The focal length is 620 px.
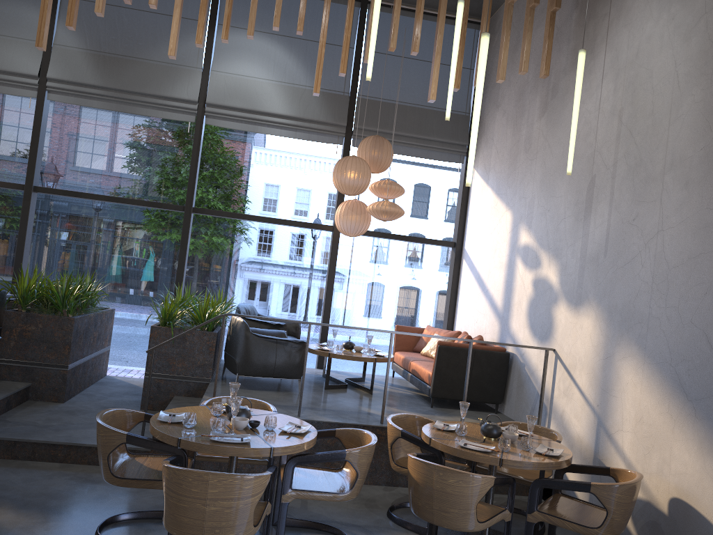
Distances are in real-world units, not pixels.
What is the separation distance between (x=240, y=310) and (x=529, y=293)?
355 cm

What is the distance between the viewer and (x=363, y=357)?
707 centimetres

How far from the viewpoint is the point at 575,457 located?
531 centimetres

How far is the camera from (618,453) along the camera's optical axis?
471 cm

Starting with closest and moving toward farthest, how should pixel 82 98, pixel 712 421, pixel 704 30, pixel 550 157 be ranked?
1. pixel 712 421
2. pixel 704 30
3. pixel 550 157
4. pixel 82 98

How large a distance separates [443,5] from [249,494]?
502 centimetres

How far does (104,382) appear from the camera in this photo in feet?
25.6

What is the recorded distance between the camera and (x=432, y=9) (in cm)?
900

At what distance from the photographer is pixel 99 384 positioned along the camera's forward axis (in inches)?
301

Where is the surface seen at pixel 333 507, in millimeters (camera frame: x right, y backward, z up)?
(-185, -4902, -1904)

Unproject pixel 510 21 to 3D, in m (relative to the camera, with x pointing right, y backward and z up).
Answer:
(1.57, -6.27, 2.50)

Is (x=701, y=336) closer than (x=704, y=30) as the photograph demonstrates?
Yes

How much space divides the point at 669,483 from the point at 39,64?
28.0ft

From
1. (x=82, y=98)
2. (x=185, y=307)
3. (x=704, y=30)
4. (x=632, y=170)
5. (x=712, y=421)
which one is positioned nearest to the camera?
(x=712, y=421)

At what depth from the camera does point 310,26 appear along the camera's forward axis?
8.77m

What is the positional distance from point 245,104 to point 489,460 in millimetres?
6182

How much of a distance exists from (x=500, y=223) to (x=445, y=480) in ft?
15.0

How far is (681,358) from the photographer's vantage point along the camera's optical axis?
4158 millimetres

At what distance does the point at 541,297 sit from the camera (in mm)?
6328

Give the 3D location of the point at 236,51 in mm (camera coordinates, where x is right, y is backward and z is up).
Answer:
(-1673, -8602, 3012)

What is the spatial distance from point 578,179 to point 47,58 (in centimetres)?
691

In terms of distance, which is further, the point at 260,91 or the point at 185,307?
the point at 260,91

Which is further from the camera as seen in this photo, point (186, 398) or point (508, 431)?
point (186, 398)
